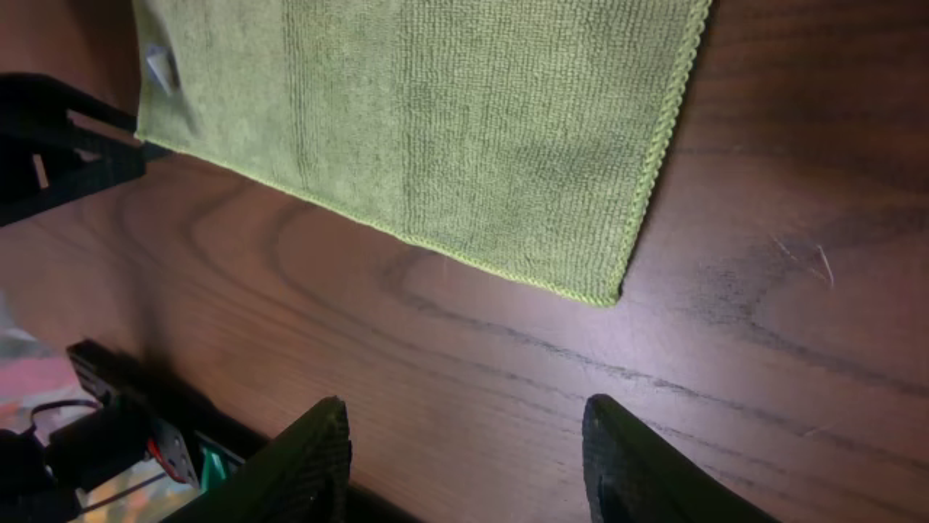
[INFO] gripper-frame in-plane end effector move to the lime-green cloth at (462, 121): 0.0 inches right; 1.8 inches up
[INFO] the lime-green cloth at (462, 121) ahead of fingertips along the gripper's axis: 4.1 inches
